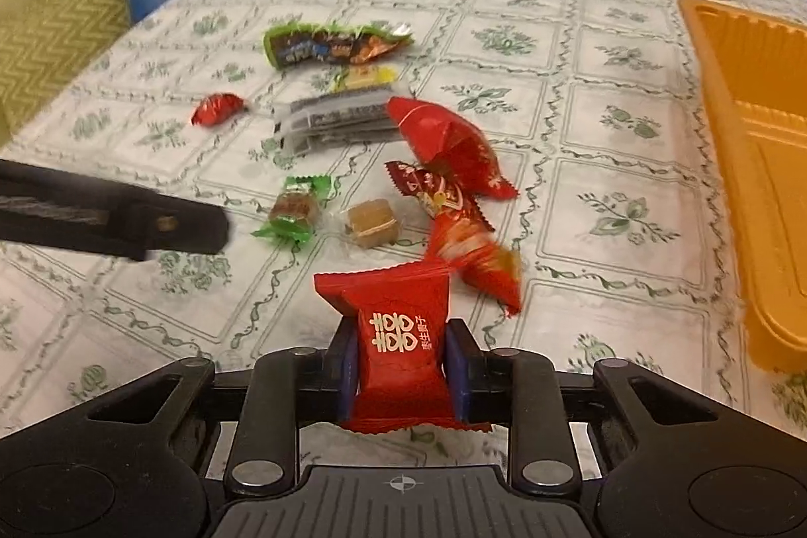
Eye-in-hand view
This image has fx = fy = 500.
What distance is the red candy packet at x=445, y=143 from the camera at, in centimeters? 21.8 centimeters.
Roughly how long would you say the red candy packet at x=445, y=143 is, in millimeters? 73 millimeters.
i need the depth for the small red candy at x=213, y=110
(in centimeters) 31.6 centimeters.
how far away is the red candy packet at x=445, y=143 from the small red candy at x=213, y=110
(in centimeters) 18.0 centimeters.
